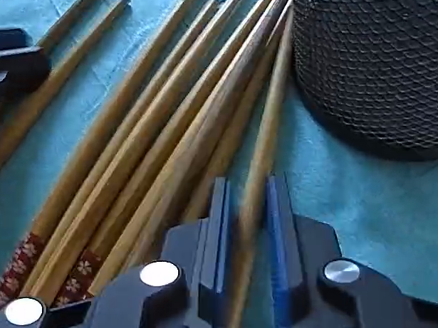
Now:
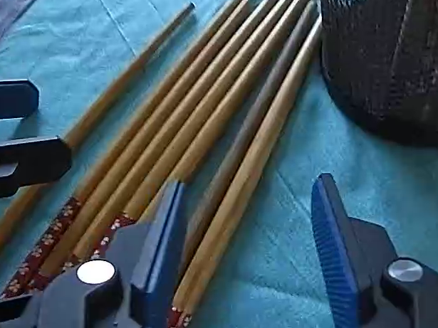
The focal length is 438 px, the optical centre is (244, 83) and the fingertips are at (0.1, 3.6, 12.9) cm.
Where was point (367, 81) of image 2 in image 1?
[345, 86]
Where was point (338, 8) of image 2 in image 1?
out of view
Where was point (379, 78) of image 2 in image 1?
[358, 83]
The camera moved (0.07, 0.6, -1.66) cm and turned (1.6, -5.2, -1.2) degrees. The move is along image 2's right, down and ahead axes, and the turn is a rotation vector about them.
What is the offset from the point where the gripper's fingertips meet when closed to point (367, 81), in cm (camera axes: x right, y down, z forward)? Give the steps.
Same point in image 1: (345, 86)
Lens distortion: too large to triangulate
Estimated depth ≈ 12.7 cm
Right of the camera = (x − centre x) × depth ÷ focal length = (367 − 244) × 12.7 ÷ 438 = 3.6 cm
Down from the camera = (y − centre y) × depth ÷ focal length = (81 − 83) × 12.7 ÷ 438 = -0.1 cm
From the fingertips = (right, down, depth) − fingertips = (3.6, -0.1, 12.7) − (0.1, 3.6, 12.9) = (3.5, -3.7, -0.2) cm
Between the fingers? no
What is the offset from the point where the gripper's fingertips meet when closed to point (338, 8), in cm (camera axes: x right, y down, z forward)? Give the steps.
Same point in image 1: out of view, so can't triangulate
Estimated depth ≈ 12.0 cm
Right of the camera = (x − centre x) × depth ÷ focal length = (338 − 244) × 12.0 ÷ 438 = 2.6 cm
Down from the camera = (y − centre y) × depth ÷ focal length = (8 − 83) × 12.0 ÷ 438 = -2.1 cm
From the fingertips = (right, down, depth) − fingertips = (2.6, -2.1, 12.0) − (0.1, 3.6, 12.9) = (2.5, -5.7, -0.9) cm
Between the fingers? no
